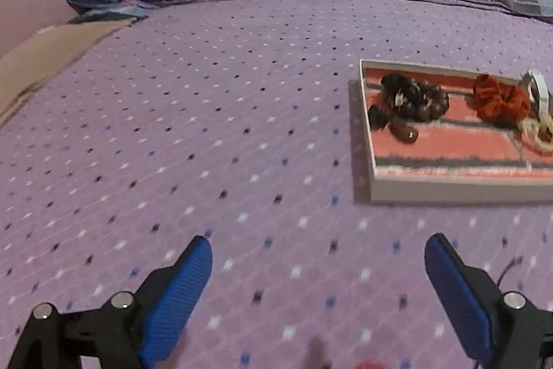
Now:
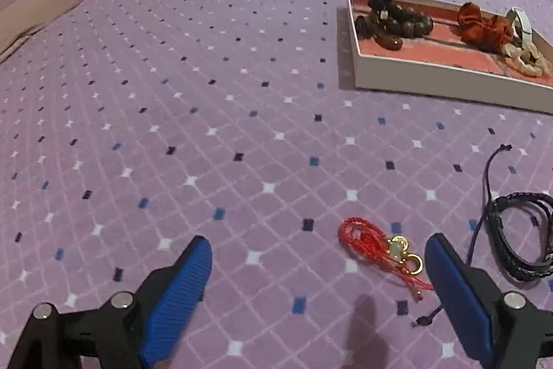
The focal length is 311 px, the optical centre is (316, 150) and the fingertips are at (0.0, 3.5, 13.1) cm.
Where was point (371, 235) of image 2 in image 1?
out of view
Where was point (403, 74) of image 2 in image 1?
[418, 189]
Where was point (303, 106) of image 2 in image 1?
[318, 231]
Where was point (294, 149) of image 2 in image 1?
[311, 288]
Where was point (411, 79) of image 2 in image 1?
[426, 193]
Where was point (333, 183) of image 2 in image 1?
[348, 326]
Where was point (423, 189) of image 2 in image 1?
[433, 324]
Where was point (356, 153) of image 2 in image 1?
[371, 289]
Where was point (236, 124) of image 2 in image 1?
[252, 256]
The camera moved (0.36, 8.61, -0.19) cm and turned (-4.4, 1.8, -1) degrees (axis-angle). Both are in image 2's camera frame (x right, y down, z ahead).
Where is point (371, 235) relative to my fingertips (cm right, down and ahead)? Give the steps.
Match in image 1: out of view, so can't triangulate
Depth by eye: about 16.9 cm
Right of the camera = (x - centre x) * depth / focal length = (371 - 316) * 16.9 / 311 = 3.0 cm
Down from the camera = (y - centre y) * depth / focal length = (235 - 150) * 16.9 / 311 = 4.6 cm
Offset = (right, down, depth) - fingertips = (3.0, 4.6, 16.9) - (0.0, 3.5, 13.1) = (3.0, 1.1, 3.8) cm
Is that point where the fingertips would close? no
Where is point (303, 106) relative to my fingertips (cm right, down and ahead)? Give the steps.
Match in image 1: (318, 231)
Lens distortion: small
Corrected for the turn = (318, 231) rotated by (4.4, -1.8, 1) degrees = (307, 206)
Shift in y = 206 - 106 = 100 px
Pixels from centre = 206 - 150 = 56 px
Depth = (focal length * move down - pixels from centre * move ahead) / shift = (311 * 8.61 - 56 * (-0.19)) / 100 = (2677.71 - (-10.64)) / 100 = 2688.35 / 100 = 26.9 cm
Right of the camera = (x - centre x) * depth / focal length = (303 - 316) * 26.9 / 311 = -1.1 cm
Down from the camera = (y - centre y) * depth / focal length = (106 - 150) * 26.9 / 311 = -3.8 cm
Offset = (right, down, depth) - fingertips = (-1.1, -3.8, 26.9) - (0.0, 3.5, 13.1) = (-1.1, -7.3, 13.8) cm
Is that point where the fingertips would close? no
